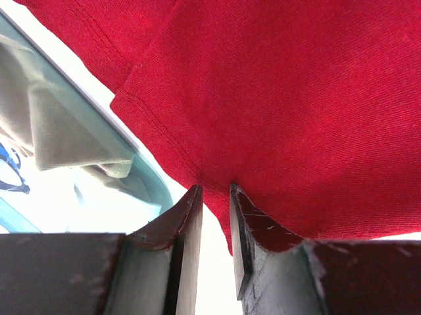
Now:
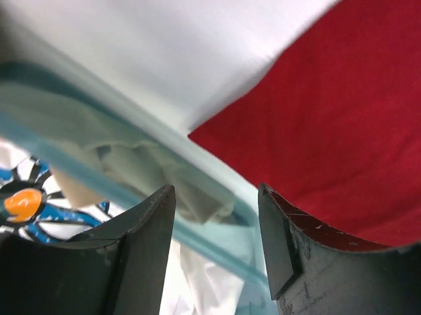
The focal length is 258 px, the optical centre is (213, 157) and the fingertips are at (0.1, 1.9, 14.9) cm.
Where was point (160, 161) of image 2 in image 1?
[27, 71]
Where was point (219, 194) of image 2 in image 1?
[109, 139]
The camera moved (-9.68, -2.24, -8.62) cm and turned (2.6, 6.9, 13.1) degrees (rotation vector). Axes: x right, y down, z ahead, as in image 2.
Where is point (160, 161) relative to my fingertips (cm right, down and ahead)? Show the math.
Same point in image 1: (27, 71)
Lens distortion: small
With the camera's turn undone = (27, 71) rotated by (-2.6, -6.9, -13.1) degrees = (-38, 127)
Shift in x = -38 − 160 = -198 px
Pixels from centre = -38 − 213 = -251 px
Depth = (focal length × move right − pixels from centre × move ahead) ÷ shift = (258 × (-9.68) − (-251) × (-8.62)) ÷ (-198) = (-2497.44 − 2163.62) ÷ (-198) = -4661.06 ÷ (-198) = 23.5 cm
Right of the camera = (x − centre x) × depth ÷ focal length = (160 − 213) × 23.5 ÷ 258 = -4.8 cm
Down from the camera = (y − centre y) × depth ÷ focal length = (161 − 157) × 23.5 ÷ 258 = 0.4 cm
Offset = (right, down, depth) − fingertips = (-4.8, 0.4, 23.5) − (0.1, 1.9, 14.9) = (-4.9, -1.5, 8.6) cm
Would closing now pinch that exact spot? no
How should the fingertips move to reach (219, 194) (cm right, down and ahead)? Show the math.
Same point in image 1: (109, 139)
Lens distortion: small
With the camera's turn undone = (109, 139) rotated by (-2.6, -6.9, -13.1) degrees = (71, 179)
Shift in x = 71 − 219 = -148 px
Pixels from centre = 71 − 213 = -142 px
Depth = (focal length × move right − pixels from centre × move ahead) ÷ shift = (258 × (-9.68) − (-142) × (-8.62)) ÷ (-148) = (-2497.44 − 1224.04) ÷ (-148) = -3721.48 ÷ (-148) = 25.1 cm
Right of the camera = (x − centre x) × depth ÷ focal length = (219 − 213) × 25.1 ÷ 258 = 0.6 cm
Down from the camera = (y − centre y) × depth ÷ focal length = (194 − 157) × 25.1 ÷ 258 = 3.6 cm
Offset = (right, down, depth) − fingertips = (0.6, 3.6, 25.1) − (0.1, 1.9, 14.9) = (0.5, 1.7, 10.2) cm
Would closing now pinch that exact spot? no
